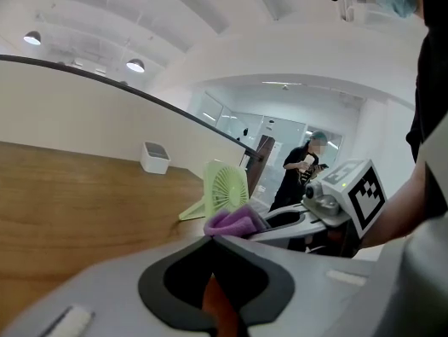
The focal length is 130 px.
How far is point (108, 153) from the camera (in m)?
0.40
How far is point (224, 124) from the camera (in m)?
4.20
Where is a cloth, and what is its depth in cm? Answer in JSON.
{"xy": [232, 220], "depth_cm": 16.1}
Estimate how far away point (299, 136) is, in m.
2.86
